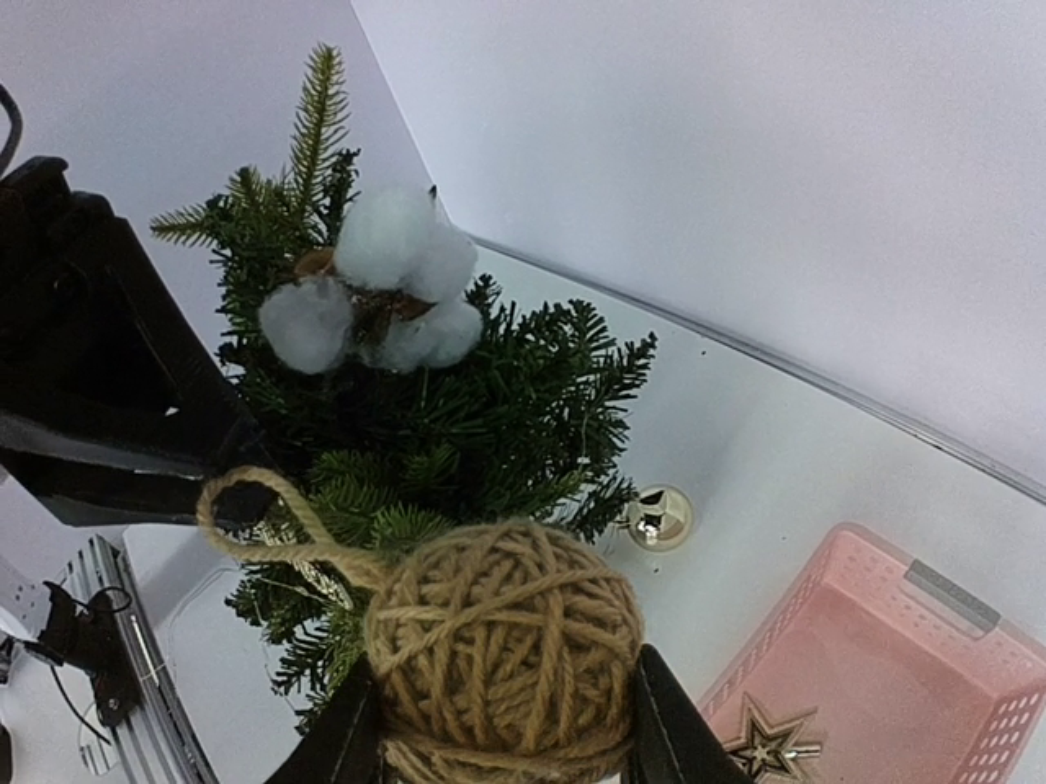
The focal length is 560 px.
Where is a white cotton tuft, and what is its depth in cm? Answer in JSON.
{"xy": [306, 317], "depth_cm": 16.7}
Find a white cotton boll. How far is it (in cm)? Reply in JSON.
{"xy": [448, 260], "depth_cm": 18.5}
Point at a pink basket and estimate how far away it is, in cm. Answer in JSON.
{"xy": [924, 686], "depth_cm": 30.7}
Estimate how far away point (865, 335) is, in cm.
45.3
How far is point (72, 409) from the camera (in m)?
0.095
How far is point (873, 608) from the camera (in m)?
0.359
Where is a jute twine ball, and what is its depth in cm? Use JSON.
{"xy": [507, 632], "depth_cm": 7.7}
